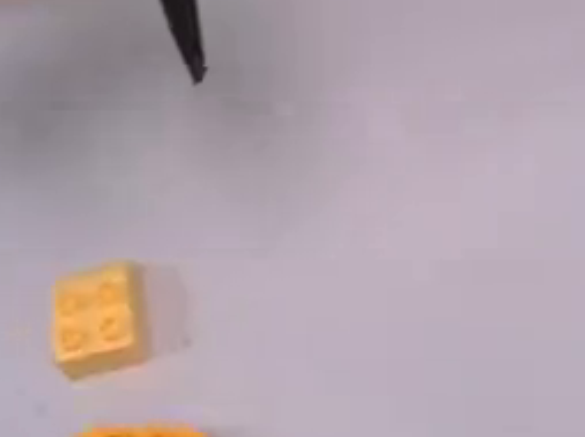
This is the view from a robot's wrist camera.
Q1. Tell me if the block at x=97, y=302 would slide into a 49mm opening without touching the sides. (yes/no)
A1. Yes.

Q2. Estimate the distance from the camera to the block at x=97, y=302.
A2. 364mm.

